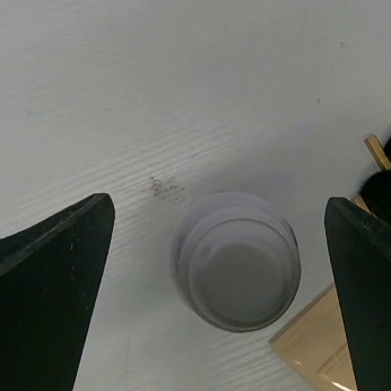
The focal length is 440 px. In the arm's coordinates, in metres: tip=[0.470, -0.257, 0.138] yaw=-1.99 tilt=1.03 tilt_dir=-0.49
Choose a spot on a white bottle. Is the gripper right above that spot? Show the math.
White bottle: pixel (238, 272)
Where the gripper would land: (218, 204)
Offset right in the picture ≈ 0.002 m
Offset up in the picture ≈ -0.018 m
Picture right, in the arm's axes = (cos(yaw), sin(yaw)) = (cos(-1.99), sin(-1.99)) = (-0.407, -0.913)
Picture up, in the arm's axes = (-sin(yaw), cos(yaw)) = (0.913, -0.407)
Move = offset right * picture right + offset up * picture up = 0.002 * (-0.407, -0.913) + (-0.018) * (0.913, -0.407) = (-0.017, 0.005) m
Goal = tip + move = (0.470, -0.257) + (-0.017, 0.005) = (0.453, -0.252) m
Distance to move = sqrt((-0.017)^2 + 0.005^2) = 0.018 m
Lined up (within 0.02 m)? 0.018 < 0.02, so yes
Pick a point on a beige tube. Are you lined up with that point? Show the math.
Beige tube: pixel (324, 357)
Where the gripper would land: (218, 204)
Offset right in the picture ≈ 0.069 m
Offset up in the picture ≈ -0.081 m
Picture right, in the arm's axes = (cos(yaw), sin(yaw)) = (cos(-1.99), sin(-1.99)) = (-0.407, -0.913)
Picture up, in the arm's axes = (-sin(yaw), cos(yaw)) = (0.913, -0.407)
Move = offset right * picture right + offset up * picture up = 0.069 * (-0.407, -0.913) + (-0.081) * (0.913, -0.407) = (-0.102, -0.030) m
Goal = tip + move = (0.470, -0.257) + (-0.102, -0.030) = (0.368, -0.287) m
Distance to move = sqrt((-0.102)^2 + (-0.030)^2) = 0.106 m
Lined up (within 0.02 m)? 0.106 >= 0.02, so no
